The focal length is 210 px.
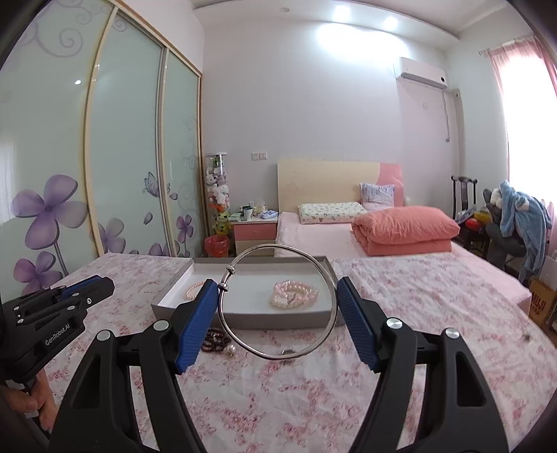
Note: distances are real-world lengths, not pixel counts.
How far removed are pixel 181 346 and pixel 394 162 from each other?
2.75m

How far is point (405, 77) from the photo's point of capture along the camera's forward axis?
6.229 feet

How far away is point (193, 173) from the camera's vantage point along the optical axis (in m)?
2.15

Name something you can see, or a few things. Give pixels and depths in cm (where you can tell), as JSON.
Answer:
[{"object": "grey tray", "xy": [279, 322], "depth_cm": 29.8}, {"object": "silver bangle", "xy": [330, 315]}]

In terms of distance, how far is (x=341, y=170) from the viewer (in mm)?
2261

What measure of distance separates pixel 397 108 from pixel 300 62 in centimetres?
131.0

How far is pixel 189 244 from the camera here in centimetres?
204.4

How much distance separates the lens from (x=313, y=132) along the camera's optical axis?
2.23 meters

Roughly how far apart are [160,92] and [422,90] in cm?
306.7

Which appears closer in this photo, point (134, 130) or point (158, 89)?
point (134, 130)

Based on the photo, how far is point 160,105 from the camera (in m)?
1.38

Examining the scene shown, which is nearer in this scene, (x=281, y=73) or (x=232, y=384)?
(x=232, y=384)

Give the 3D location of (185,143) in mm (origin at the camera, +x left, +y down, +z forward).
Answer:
(947, -844, 1942)

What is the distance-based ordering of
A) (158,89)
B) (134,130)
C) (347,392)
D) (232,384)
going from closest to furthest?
1. (347,392)
2. (232,384)
3. (134,130)
4. (158,89)

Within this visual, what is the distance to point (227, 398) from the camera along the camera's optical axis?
0.596 ft

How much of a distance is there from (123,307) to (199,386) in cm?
26.2

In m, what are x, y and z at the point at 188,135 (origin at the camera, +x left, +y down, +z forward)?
(0.951, -0.959, 1.994)

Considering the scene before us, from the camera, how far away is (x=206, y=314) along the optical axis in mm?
92
